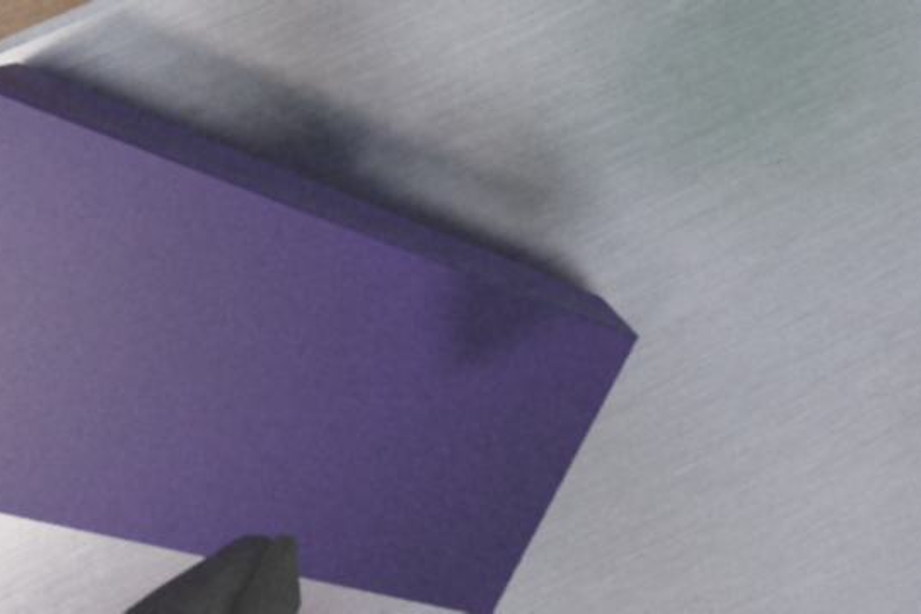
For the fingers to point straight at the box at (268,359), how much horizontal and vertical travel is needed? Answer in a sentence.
Adjust 5 cm left and 2 cm up.
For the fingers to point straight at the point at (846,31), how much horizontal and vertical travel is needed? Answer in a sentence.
Adjust 5 cm right and 7 cm up.
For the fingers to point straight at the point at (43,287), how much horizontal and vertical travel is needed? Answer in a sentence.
Adjust 8 cm left and 3 cm up.
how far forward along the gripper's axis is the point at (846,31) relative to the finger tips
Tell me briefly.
Around 8 cm to go.
